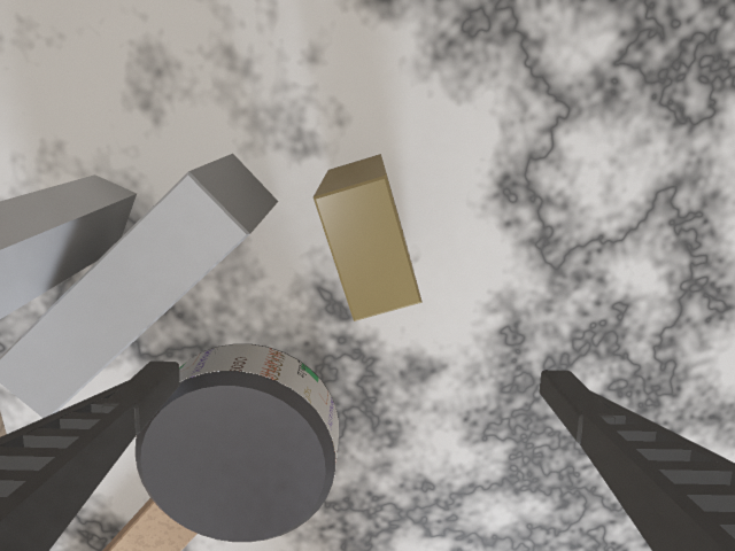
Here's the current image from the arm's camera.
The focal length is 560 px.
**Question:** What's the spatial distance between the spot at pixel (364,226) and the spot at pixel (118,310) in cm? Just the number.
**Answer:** 9

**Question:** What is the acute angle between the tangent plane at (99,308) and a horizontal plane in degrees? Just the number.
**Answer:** 0

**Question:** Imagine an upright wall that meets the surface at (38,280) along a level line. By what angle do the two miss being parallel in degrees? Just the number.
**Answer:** 0

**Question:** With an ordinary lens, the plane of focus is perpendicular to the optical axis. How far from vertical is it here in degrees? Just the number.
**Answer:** 72

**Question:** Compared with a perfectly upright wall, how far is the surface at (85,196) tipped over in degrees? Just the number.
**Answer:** 0

